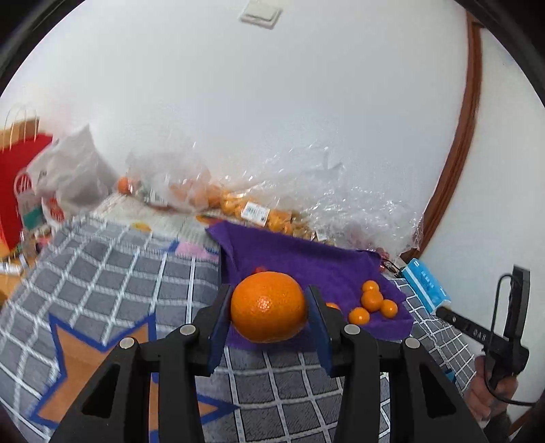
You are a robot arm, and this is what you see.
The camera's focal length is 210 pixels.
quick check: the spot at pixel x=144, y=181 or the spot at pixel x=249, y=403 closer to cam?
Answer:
the spot at pixel x=249, y=403
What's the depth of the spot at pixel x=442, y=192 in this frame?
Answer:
22 inches
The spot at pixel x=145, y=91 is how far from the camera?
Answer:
14 inches
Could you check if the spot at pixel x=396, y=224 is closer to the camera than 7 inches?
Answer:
no
